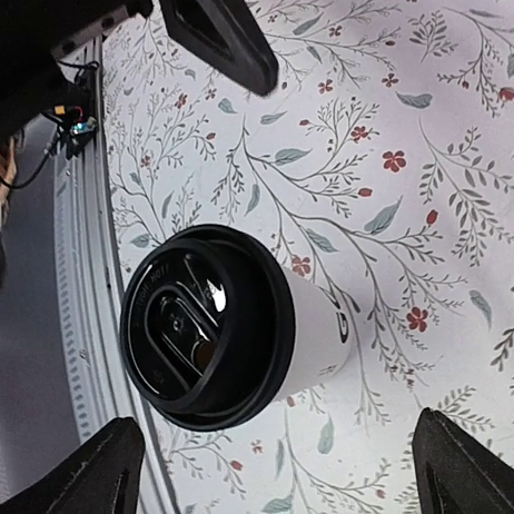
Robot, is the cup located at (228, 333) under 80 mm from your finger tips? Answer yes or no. yes
